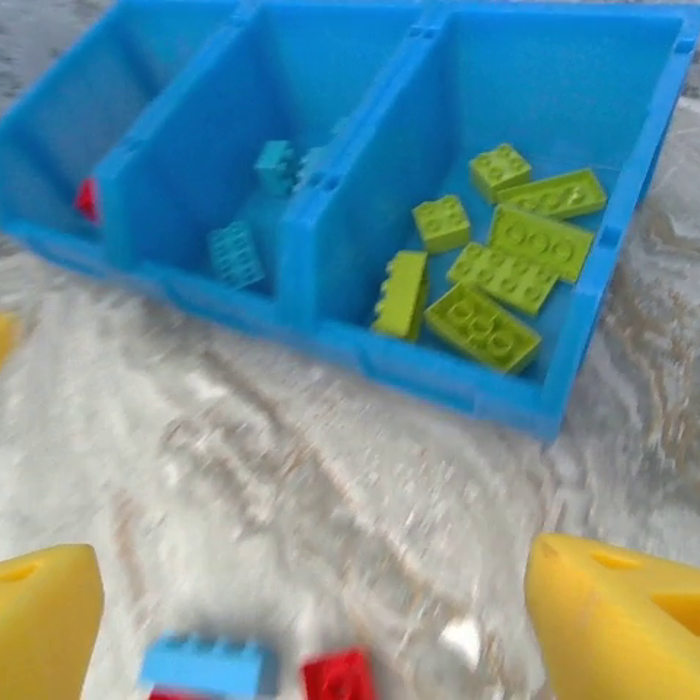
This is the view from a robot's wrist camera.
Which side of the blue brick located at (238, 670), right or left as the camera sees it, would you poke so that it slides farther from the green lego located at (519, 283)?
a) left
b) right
b)
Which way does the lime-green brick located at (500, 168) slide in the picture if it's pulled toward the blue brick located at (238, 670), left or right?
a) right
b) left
b)
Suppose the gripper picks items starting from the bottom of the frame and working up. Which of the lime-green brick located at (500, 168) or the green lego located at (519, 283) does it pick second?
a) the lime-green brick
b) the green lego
a)
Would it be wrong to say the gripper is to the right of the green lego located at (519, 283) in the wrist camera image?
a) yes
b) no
a)
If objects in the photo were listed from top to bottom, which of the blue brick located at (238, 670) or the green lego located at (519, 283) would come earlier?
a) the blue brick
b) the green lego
b)
